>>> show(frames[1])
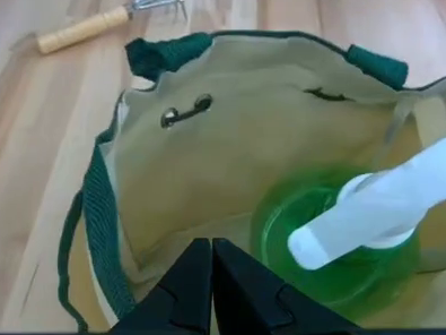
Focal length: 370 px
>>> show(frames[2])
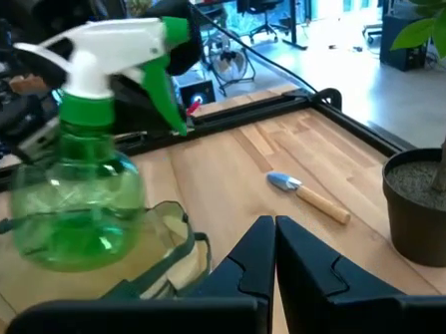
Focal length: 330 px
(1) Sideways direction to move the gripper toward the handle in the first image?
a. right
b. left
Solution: b
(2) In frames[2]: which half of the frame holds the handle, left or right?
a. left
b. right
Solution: b
